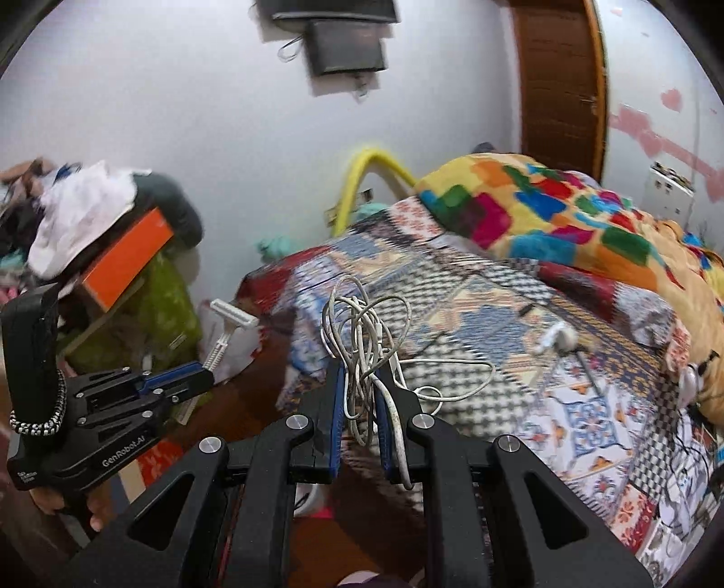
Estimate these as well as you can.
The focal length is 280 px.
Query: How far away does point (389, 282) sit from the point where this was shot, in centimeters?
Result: The depth is 54.3 cm.
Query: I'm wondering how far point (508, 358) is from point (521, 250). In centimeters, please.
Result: Roughly 34.3 cm in a straight line.
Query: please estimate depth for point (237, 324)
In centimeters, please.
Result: Around 20.8 cm.
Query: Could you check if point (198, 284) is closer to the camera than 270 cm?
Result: Yes
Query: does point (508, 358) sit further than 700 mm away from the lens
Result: No
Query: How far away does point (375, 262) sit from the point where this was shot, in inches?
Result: Depth: 23.7 in.
